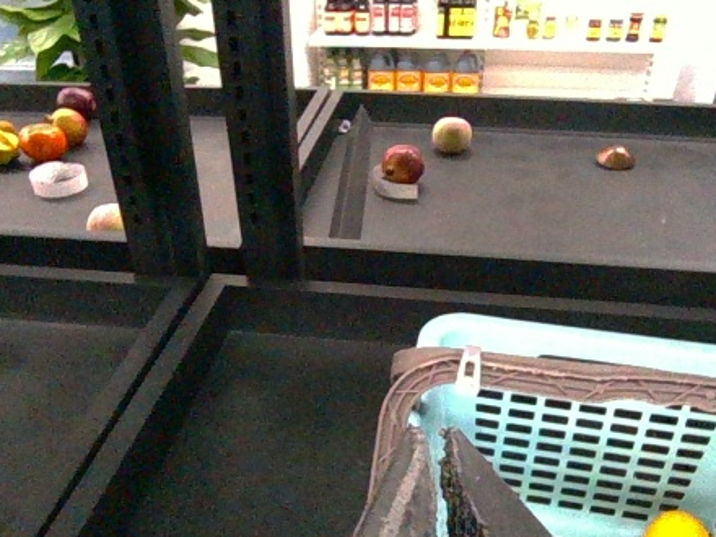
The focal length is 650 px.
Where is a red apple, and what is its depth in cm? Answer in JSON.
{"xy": [404, 161], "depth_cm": 118.9}
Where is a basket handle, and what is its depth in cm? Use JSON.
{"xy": [422, 366], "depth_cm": 30.7}
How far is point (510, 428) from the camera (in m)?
0.54
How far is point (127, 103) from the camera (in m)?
0.70
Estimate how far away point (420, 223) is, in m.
1.09
